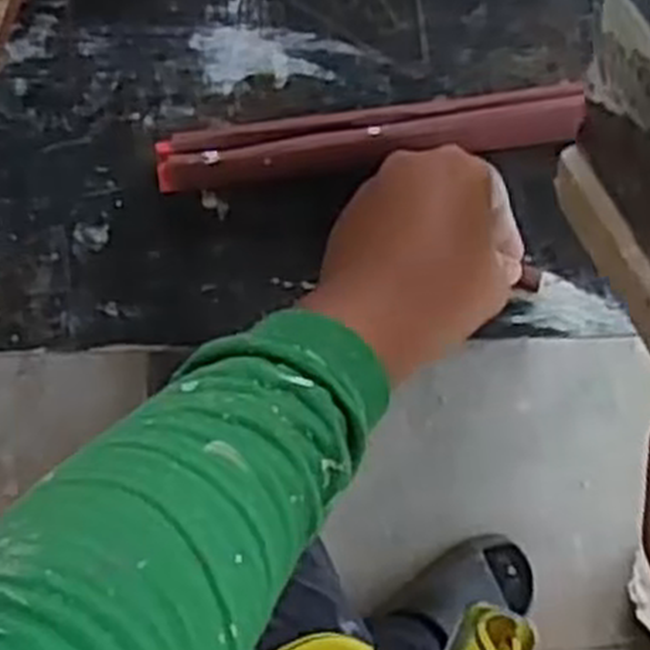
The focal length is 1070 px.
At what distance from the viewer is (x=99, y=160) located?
0.588 meters

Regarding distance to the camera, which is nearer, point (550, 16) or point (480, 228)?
point (480, 228)

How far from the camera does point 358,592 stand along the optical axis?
4.415 feet

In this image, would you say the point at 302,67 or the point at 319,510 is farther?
the point at 302,67

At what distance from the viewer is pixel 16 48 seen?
0.589 metres

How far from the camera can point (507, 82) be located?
0.592 metres

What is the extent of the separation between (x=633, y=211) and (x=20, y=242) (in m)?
0.328

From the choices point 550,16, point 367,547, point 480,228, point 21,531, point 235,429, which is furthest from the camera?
point 367,547

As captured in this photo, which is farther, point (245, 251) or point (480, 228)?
point (245, 251)

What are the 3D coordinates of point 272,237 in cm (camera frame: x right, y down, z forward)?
(-2.9, -4.8, 58.3)

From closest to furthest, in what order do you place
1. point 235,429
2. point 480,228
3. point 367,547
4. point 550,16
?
point 235,429
point 480,228
point 550,16
point 367,547

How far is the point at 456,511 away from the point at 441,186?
0.916 meters

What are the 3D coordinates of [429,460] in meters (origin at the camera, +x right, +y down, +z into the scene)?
(0.132, 0.171, 1.368)

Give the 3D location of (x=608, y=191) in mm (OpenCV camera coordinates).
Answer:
(124, -58, 471)

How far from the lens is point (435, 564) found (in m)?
1.347

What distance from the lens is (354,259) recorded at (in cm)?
49.5

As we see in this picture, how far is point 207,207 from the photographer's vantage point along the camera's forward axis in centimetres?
58.6

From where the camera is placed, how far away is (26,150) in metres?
0.587

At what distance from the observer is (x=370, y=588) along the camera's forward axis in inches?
53.09

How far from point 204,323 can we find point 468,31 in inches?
8.58

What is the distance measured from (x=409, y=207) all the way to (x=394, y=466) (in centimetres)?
90.8

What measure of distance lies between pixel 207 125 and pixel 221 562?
0.308 meters

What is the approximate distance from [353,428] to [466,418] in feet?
3.172
